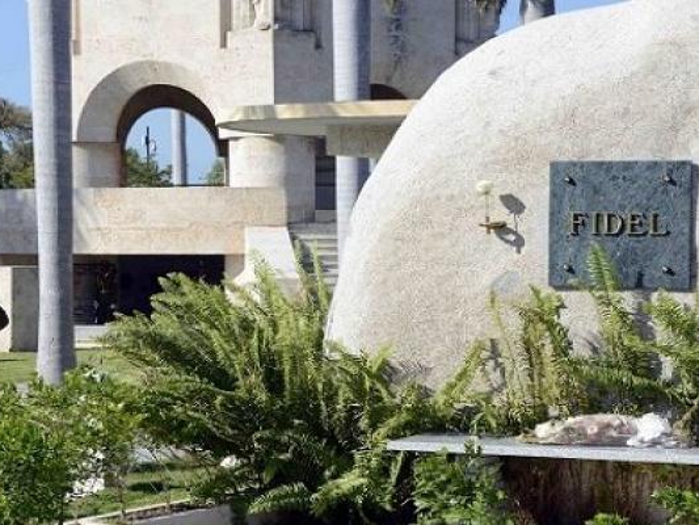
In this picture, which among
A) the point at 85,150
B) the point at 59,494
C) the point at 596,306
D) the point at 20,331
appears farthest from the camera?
the point at 85,150

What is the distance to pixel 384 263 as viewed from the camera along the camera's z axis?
982 centimetres

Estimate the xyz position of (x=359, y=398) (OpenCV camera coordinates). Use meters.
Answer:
(0.06, 0.77, 9.30)

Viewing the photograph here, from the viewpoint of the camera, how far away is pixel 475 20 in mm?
39864

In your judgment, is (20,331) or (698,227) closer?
(698,227)

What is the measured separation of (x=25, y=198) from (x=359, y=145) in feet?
68.5

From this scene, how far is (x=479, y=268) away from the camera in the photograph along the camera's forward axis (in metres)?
9.62

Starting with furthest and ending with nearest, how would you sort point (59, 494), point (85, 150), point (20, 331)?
1. point (85, 150)
2. point (20, 331)
3. point (59, 494)

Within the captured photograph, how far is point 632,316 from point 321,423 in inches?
73.3

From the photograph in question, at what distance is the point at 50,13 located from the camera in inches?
549

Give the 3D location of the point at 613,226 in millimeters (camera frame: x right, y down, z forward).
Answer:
(1518, -208, 9515)

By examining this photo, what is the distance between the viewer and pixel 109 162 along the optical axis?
36.9 metres

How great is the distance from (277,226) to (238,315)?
70.3ft

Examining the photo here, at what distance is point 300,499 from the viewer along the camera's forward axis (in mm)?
8973

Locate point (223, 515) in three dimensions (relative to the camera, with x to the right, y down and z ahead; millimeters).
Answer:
(-750, 1504, 9782)

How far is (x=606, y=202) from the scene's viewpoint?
31.0 feet

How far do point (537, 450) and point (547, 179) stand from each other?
1.76m

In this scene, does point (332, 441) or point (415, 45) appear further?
point (415, 45)

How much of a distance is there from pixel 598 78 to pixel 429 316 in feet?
5.55

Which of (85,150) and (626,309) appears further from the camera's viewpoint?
(85,150)

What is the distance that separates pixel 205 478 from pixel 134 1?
26.8 metres

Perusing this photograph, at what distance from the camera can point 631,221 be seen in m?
9.47

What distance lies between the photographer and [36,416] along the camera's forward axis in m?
8.71
